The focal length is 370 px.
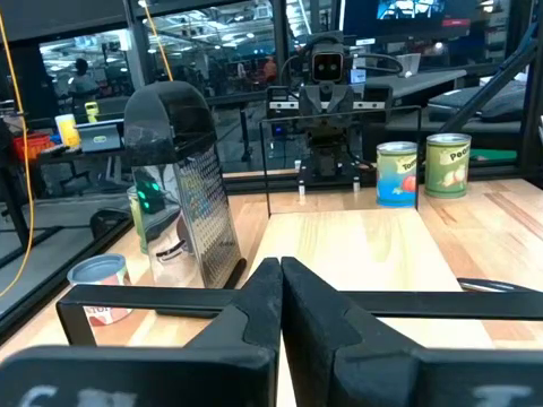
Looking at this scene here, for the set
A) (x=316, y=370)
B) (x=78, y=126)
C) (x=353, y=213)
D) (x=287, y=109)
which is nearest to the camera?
(x=316, y=370)

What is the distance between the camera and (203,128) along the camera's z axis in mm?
410

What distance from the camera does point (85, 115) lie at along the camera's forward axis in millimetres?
2411

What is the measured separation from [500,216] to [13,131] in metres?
2.484

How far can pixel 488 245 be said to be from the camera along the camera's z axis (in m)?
0.488

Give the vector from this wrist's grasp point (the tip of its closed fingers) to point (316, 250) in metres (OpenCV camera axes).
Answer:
(0.049, 0.034, 0.316)

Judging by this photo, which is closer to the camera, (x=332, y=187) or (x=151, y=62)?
(x=332, y=187)

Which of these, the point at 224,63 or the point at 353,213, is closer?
the point at 353,213

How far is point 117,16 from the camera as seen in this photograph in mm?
3250

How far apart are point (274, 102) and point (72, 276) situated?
38.2 centimetres

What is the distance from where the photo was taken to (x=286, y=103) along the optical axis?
58.3cm

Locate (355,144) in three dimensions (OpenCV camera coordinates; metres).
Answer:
(0.175, -0.125, 0.789)

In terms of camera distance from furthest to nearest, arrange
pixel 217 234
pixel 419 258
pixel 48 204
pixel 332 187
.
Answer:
pixel 48 204 > pixel 332 187 > pixel 217 234 > pixel 419 258

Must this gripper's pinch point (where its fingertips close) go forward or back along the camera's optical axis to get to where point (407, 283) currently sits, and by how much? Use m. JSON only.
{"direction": "forward", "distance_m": 0.238}

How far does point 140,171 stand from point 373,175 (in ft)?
1.680

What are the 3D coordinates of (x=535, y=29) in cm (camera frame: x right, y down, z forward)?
(44.3, -29.2, 65.2)

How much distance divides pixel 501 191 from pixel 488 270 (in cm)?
29.0

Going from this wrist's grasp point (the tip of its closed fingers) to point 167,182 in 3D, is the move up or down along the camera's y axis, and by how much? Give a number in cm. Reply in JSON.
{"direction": "up", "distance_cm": 4.1}

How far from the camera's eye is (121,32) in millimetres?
3384

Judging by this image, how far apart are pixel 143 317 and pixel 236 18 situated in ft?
12.006

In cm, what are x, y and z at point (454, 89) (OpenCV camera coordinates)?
(58.6, -36.7, 122.8)

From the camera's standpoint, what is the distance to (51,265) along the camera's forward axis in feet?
8.082

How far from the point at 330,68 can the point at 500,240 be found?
33.5 centimetres

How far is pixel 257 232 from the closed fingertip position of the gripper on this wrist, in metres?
0.490

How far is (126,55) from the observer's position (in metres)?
3.451

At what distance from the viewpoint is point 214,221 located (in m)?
0.424

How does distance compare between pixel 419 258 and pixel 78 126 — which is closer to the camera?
pixel 419 258
